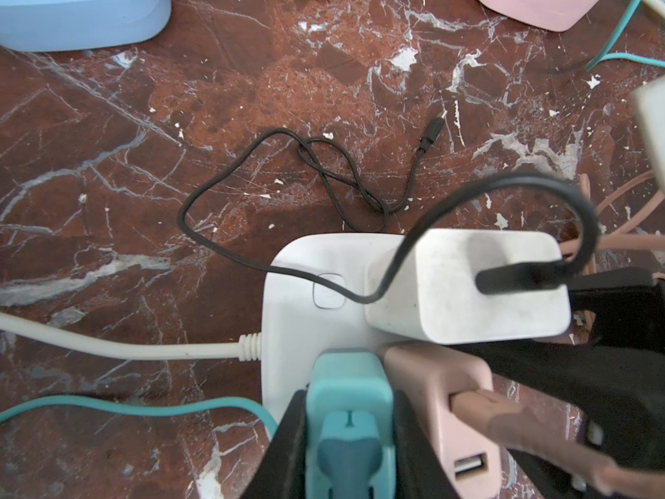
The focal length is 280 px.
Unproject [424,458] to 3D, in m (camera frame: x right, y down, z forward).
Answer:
(0.021, 0.044, 0.062)

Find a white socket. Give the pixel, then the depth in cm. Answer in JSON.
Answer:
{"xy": [298, 311], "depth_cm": 12.7}

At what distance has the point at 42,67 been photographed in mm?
167

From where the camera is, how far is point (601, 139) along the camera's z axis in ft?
0.656

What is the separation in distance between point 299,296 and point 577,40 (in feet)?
0.945

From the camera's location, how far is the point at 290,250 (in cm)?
13.1

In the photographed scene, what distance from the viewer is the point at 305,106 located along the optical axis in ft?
0.589

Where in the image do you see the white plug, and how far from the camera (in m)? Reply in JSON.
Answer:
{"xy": [466, 293], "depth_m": 0.080}

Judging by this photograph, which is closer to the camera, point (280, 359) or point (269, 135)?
point (280, 359)

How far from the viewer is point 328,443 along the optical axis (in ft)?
0.222

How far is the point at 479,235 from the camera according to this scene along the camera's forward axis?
84 millimetres

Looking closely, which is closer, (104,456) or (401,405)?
(401,405)

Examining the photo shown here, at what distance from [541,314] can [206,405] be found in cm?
15.8

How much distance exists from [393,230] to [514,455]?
0.117 metres

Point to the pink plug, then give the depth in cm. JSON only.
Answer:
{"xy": [436, 379], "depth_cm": 7.8}

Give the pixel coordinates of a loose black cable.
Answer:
[314, 165]

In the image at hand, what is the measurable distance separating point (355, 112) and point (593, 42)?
21.3 cm

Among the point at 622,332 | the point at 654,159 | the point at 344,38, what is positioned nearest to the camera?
the point at 654,159

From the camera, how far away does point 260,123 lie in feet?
0.575

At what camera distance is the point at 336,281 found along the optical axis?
131mm

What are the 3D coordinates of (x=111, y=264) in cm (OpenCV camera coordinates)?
(-11.6, 0.7, 15.8)

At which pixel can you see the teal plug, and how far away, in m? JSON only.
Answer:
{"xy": [350, 379], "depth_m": 0.081}
